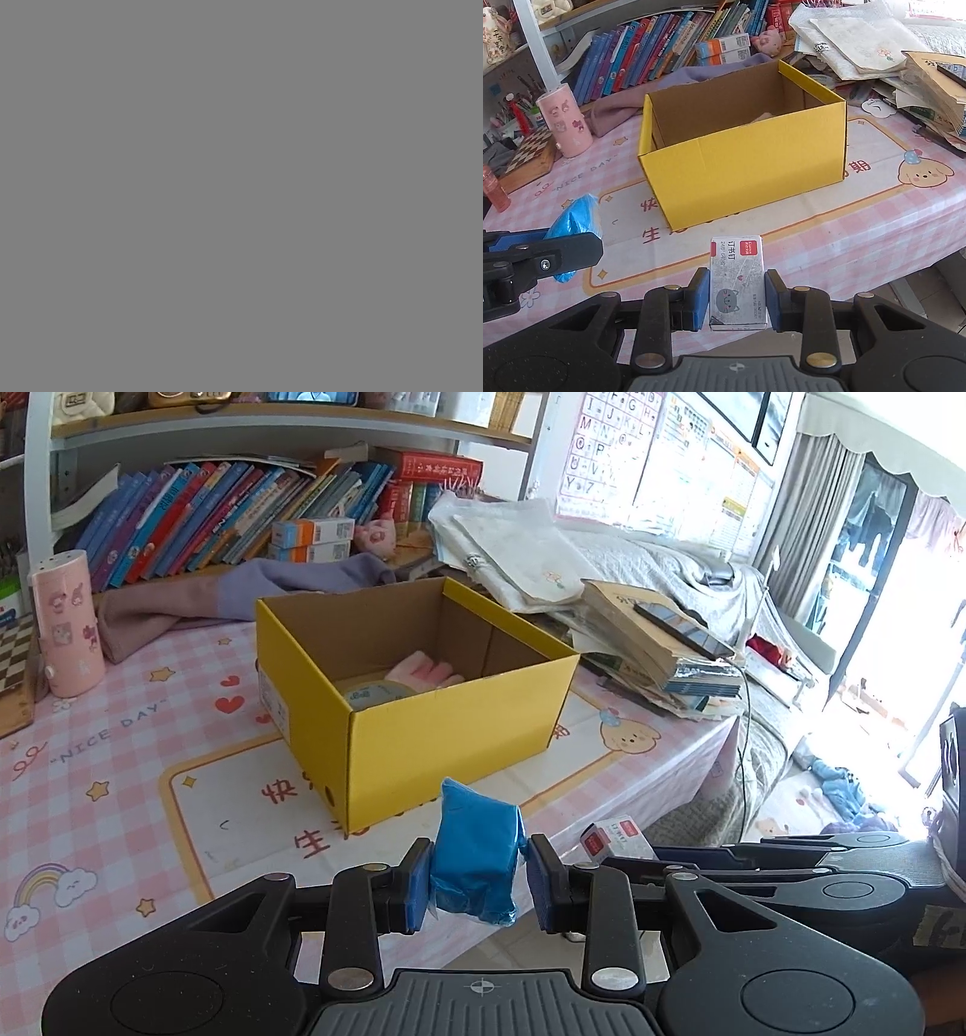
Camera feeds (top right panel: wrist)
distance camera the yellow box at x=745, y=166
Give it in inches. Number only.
12.9
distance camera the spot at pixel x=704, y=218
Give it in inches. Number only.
14.4
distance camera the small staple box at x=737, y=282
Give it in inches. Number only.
5.5
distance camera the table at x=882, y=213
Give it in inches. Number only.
12.7
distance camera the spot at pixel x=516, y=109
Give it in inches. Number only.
26.4
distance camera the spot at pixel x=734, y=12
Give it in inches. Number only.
28.6
